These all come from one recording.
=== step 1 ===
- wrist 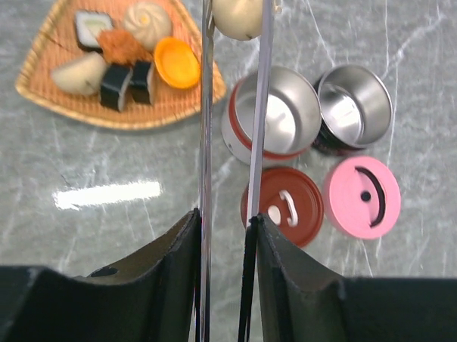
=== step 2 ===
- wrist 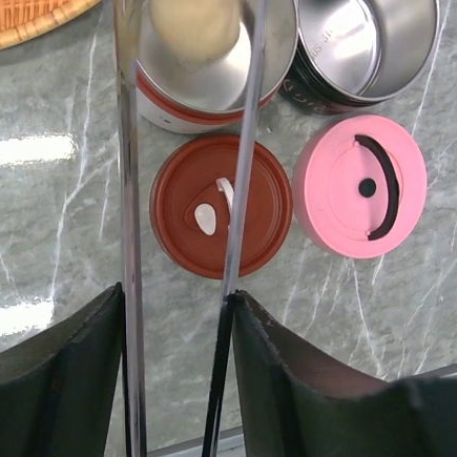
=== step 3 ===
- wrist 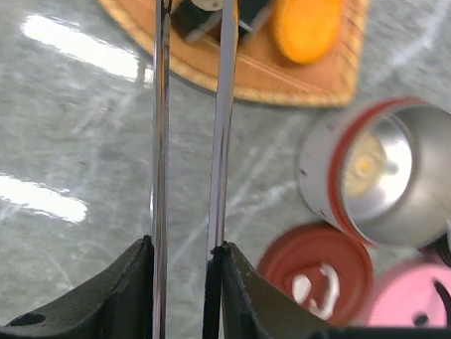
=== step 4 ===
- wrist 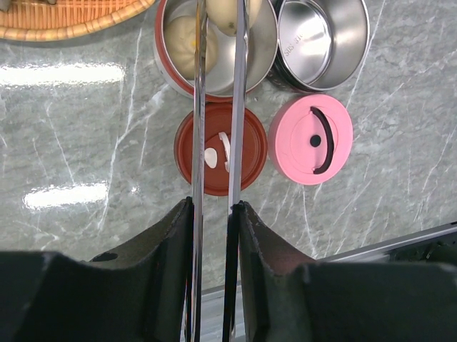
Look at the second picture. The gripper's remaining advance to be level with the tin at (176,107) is 14 cm.
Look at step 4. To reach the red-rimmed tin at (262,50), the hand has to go right.
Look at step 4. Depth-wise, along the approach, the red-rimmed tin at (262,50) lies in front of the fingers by 19 cm.
